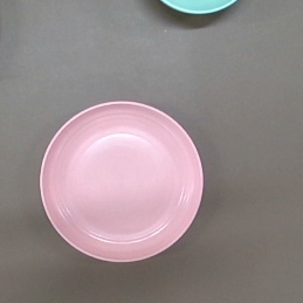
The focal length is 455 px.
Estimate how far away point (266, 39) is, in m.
0.551
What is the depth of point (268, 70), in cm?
55.7
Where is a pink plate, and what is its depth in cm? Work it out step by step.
Position in the image: (122, 181)
Endpoints: (40, 182), (202, 182)
Size in the image = 202 − 40 = 162 px
Real size ≈ 19.7 cm
Depth = focal length × real size / size in the image = 455 × 19.7 / 162 = 55.3 cm
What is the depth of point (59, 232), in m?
0.557
